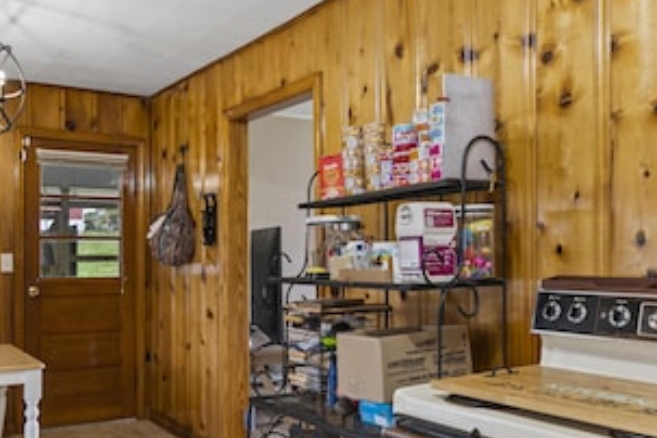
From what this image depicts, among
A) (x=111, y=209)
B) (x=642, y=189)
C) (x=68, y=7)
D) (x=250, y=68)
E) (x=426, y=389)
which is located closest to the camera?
(x=426, y=389)

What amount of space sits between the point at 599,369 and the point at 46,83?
3929 mm

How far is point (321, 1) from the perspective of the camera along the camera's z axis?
11.0 ft

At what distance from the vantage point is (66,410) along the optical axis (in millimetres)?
4537

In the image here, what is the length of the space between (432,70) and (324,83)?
703 mm

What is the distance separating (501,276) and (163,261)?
257 cm

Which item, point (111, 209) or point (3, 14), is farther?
point (111, 209)

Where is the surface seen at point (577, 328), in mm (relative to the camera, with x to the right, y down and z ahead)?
(628, 292, 1885)

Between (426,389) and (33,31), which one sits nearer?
(426,389)

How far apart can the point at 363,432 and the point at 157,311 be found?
10.1ft

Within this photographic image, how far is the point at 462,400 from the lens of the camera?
1604 millimetres

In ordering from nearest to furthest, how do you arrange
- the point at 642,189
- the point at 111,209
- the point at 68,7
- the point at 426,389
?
1. the point at 426,389
2. the point at 642,189
3. the point at 68,7
4. the point at 111,209

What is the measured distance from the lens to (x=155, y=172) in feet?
16.1

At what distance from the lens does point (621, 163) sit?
7.06 feet

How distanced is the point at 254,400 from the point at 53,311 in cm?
272

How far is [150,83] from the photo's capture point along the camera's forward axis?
15.2 ft

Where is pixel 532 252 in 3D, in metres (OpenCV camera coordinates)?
(0.63, 0.12, 2.33)

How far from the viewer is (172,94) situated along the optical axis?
4720 mm

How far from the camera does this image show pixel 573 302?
192 cm

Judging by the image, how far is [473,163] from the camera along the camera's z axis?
2.29m

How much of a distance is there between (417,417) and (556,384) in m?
0.32

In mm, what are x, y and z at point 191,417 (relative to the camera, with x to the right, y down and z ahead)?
(-882, 1278, 4250)

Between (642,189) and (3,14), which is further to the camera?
(3,14)
